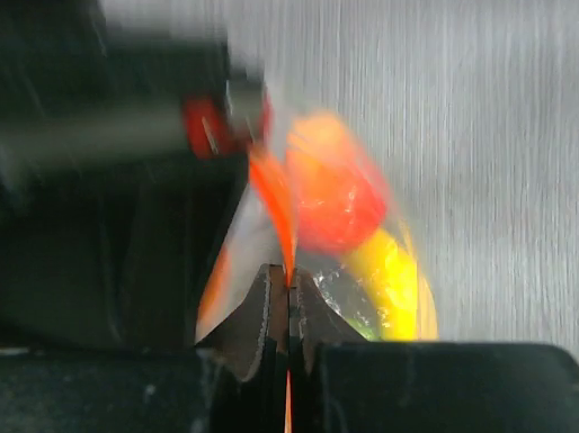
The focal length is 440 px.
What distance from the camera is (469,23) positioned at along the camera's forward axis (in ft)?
1.143

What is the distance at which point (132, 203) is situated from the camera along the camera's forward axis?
9.0cm

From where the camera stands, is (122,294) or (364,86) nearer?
(122,294)

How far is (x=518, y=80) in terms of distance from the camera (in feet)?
1.107

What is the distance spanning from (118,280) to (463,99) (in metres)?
0.319

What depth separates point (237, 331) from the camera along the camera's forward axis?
89mm

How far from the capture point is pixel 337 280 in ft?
1.114

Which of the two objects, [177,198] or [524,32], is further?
[524,32]

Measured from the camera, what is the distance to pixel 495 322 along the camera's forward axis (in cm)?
32.0

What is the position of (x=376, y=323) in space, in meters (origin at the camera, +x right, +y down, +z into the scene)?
(0.066, 0.080, 0.330)

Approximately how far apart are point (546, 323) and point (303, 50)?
0.928 ft

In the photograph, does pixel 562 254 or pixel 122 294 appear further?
pixel 562 254

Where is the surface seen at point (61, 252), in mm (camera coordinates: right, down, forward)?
(-44, 7, 86)

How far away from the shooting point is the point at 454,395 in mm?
32

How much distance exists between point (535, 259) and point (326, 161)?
0.565ft

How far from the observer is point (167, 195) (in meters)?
0.094

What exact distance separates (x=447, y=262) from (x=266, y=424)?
303mm

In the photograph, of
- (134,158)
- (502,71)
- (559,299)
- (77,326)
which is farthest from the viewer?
(502,71)

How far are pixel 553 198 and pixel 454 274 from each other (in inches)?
3.66

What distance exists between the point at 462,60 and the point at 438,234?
14.0 centimetres

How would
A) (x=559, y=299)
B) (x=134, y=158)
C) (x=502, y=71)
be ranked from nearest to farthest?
1. (x=134, y=158)
2. (x=559, y=299)
3. (x=502, y=71)

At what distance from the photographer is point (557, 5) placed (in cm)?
34.0

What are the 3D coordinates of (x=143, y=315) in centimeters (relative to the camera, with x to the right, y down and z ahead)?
(-3.5, 2.4, 10.5)
